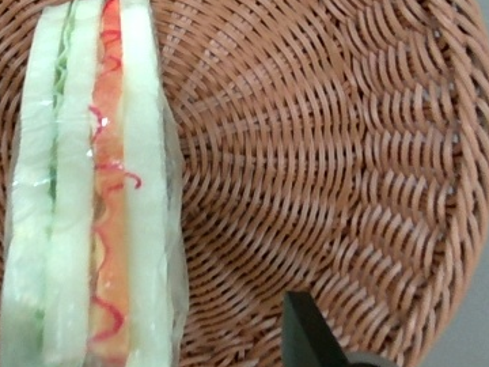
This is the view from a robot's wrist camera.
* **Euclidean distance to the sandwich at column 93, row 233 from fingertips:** 2.5 centimeters
